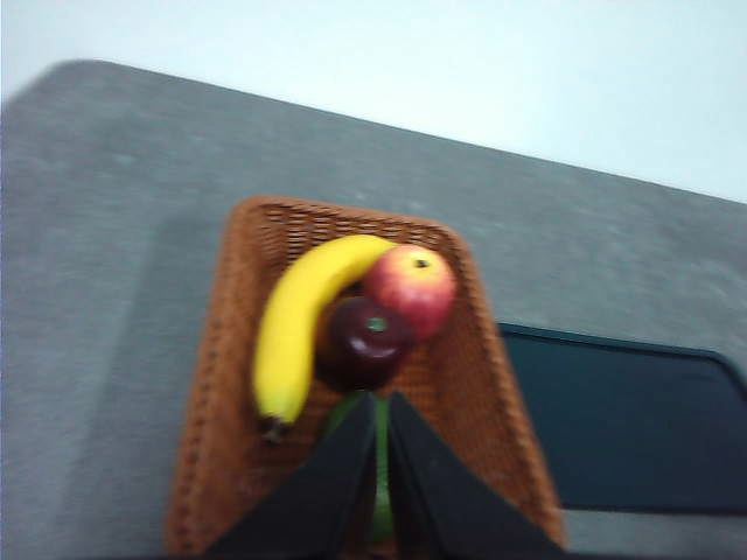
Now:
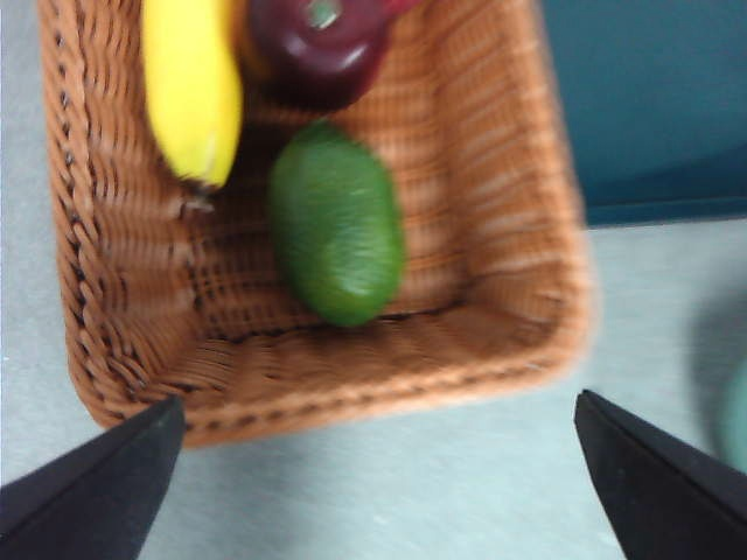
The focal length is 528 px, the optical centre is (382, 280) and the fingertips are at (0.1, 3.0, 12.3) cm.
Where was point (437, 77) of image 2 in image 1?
[437, 386]
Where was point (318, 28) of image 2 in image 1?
[371, 333]
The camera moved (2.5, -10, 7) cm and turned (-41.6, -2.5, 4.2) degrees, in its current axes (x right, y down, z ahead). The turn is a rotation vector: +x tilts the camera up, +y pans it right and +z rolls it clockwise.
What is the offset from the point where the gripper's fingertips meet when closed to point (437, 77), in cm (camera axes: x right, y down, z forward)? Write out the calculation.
Same point in image 1: (437, 386)
Lens distortion: small
Corrected for the turn = (437, 386) rotated by (41.6, 2.5, -4.2) degrees = (463, -35)
Shift in y = -35 - 77 = -112 px
Pixels from centre = -35 - 280 = -315 px
Depth = (focal length * move down - pixels from centre * move ahead) / shift = (528 * (-10) - (-315) * 7) / (-112) = (-5280 - (-2205)) / (-112) = -3075 / (-112) = 27.5 cm
Right of the camera = (x - centre x) * depth / focal length = (437 - 382) * 27.5 / 528 = 2.9 cm
Down from the camera = (y - centre y) * depth / focal length = (77 - 280) * 27.5 / 528 = -10.6 cm
Offset = (right, down, depth) - fingertips = (2.9, -10.6, 27.5) - (0.1, 3.0, 12.3) = (2.8, -13.6, 15.2) cm
Between the fingers? no
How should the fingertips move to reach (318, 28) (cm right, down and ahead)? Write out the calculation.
Same point in image 1: (371, 333)
Lens distortion: small
Corrected for the turn = (371, 333) rotated by (41.6, 2.5, -4.2) degrees = (383, -101)
Shift in y = -101 - 28 = -129 px
Pixels from centre = -101 - 280 = -381 px
Depth = (focal length * move down - pixels from centre * move ahead) / shift = (528 * (-10) - (-381) * 7) / (-129) = (-5280 - (-2667)) / (-129) = -2613 / (-129) = 20.3 cm
Right of the camera = (x - centre x) * depth / focal length = (318 - 382) * 20.3 / 528 = -2.5 cm
Down from the camera = (y - centre y) * depth / focal length = (28 - 280) * 20.3 / 528 = -9.7 cm
Offset = (right, down, depth) - fingertips = (-2.5, -9.7, 20.3) - (0.1, 3.0, 12.3) = (-2.6, -12.7, 8.0) cm
Between the fingers? no
